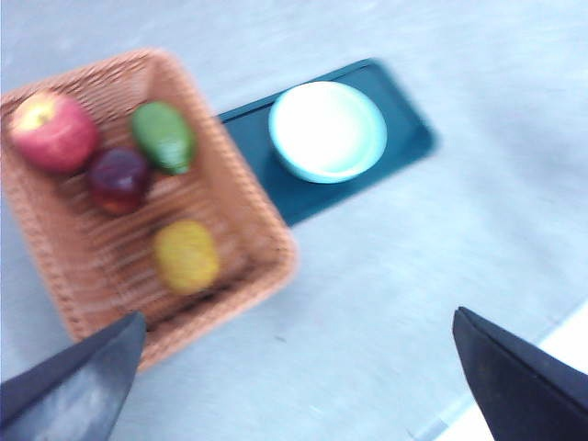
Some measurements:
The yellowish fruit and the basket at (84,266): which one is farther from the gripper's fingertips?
basket

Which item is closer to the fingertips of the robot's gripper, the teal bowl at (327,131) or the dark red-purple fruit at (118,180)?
dark red-purple fruit

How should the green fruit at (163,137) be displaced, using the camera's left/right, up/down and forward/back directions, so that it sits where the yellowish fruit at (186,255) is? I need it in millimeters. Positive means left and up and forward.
[-32, -113, -34]

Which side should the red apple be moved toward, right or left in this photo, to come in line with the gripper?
right

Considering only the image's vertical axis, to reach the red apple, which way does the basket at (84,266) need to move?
up

